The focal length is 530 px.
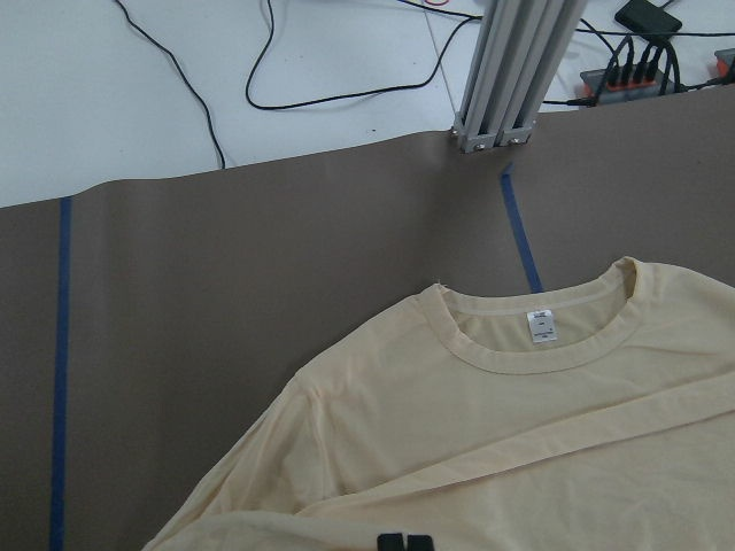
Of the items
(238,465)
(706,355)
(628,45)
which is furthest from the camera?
(628,45)

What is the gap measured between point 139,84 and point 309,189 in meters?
0.34

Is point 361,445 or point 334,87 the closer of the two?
point 361,445

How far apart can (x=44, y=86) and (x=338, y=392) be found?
56.6cm

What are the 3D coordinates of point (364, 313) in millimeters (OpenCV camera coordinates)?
(-3, 30, 448)

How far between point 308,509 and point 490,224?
10.96 inches

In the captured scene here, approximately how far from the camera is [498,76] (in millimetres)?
414

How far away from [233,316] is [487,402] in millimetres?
218

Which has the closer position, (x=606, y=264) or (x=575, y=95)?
(x=606, y=264)

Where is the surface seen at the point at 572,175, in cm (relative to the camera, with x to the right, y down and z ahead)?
(18.8, -9.6, 49.3)

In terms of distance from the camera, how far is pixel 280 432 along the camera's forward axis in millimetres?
404

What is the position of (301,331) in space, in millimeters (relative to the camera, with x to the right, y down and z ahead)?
(-55, 44, 443)

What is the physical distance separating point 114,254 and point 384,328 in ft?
0.81

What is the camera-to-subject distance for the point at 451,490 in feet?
1.29

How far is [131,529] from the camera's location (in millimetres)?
389

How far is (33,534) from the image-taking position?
0.39 metres

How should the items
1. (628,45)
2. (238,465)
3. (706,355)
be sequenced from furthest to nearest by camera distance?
(628,45), (706,355), (238,465)

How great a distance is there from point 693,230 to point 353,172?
1.009 feet

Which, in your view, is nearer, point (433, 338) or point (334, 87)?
point (433, 338)

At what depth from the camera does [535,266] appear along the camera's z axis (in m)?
0.46

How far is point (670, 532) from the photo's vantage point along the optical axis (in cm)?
37.9

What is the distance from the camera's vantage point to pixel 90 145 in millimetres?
635

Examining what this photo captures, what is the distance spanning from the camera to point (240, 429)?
415 millimetres
